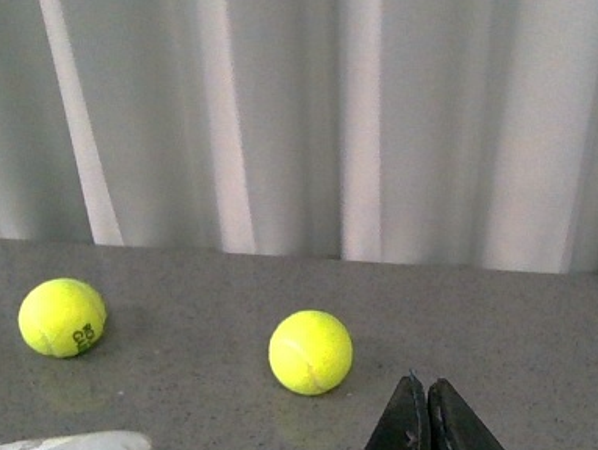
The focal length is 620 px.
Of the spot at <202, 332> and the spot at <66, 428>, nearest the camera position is the spot at <66, 428>.
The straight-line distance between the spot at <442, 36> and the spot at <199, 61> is 24 centimetres.
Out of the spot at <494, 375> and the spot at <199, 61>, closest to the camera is the spot at <494, 375>.
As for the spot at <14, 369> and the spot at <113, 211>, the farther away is the spot at <113, 211>.
